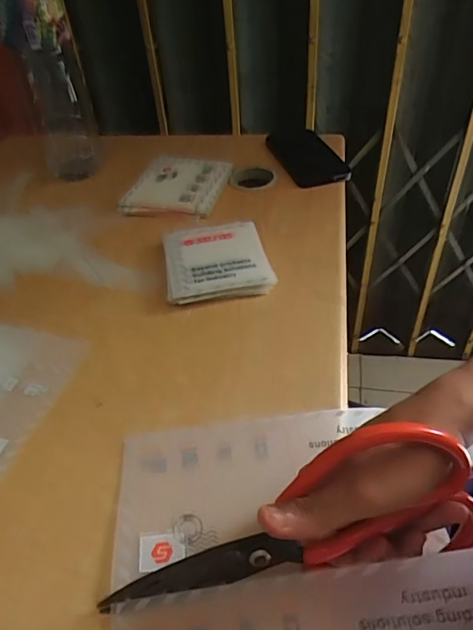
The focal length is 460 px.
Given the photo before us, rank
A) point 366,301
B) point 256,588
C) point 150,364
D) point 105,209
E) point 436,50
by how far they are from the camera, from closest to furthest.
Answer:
point 256,588, point 150,364, point 105,209, point 436,50, point 366,301

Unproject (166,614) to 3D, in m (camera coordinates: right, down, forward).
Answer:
(-0.038, 0.164, 0.253)

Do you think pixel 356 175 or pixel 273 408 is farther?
pixel 356 175

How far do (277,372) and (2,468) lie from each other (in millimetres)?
218

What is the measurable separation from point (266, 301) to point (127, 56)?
693mm

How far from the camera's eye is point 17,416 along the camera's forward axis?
1.198 ft

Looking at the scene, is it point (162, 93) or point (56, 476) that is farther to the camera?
point (162, 93)

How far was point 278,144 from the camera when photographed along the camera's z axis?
0.704 meters

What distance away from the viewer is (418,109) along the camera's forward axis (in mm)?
1019

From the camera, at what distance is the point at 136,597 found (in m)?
0.261

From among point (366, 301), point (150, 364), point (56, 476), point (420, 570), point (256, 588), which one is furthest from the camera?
point (366, 301)

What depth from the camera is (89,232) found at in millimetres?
548

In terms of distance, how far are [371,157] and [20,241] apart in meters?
0.763

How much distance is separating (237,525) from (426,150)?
1118 millimetres

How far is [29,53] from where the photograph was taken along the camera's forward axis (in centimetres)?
54.3

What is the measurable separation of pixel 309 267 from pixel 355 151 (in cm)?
66.0

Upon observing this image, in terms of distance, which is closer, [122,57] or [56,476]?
[56,476]

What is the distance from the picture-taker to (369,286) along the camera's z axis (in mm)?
1228

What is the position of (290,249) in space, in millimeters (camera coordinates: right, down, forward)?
(59, -71, 500)

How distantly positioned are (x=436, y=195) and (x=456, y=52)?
280 mm

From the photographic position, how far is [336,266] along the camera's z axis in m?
0.489

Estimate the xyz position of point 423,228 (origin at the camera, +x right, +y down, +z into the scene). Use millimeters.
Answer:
(447, -205, 1101)

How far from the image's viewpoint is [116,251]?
525 mm
